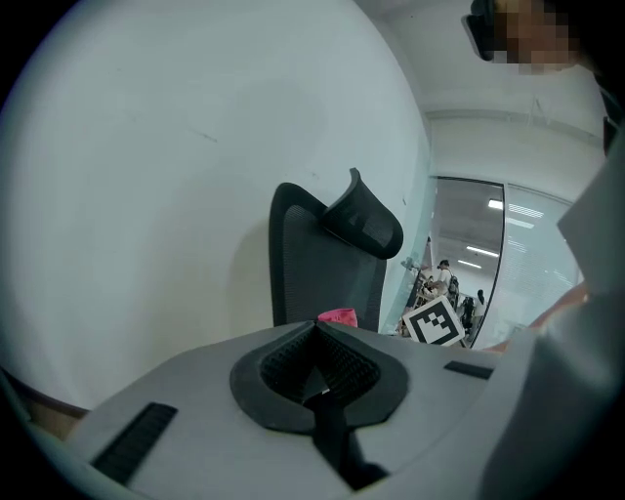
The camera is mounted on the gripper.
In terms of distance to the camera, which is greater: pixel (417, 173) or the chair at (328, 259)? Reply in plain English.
Pixel (417, 173) is more distant.
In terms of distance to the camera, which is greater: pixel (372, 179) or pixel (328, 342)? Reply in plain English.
Pixel (372, 179) is more distant.
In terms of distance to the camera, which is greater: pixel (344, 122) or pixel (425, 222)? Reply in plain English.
Pixel (425, 222) is more distant.
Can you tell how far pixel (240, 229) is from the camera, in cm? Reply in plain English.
Around 29.6 centimeters.
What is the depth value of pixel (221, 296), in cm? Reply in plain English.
Around 28.4 centimeters.
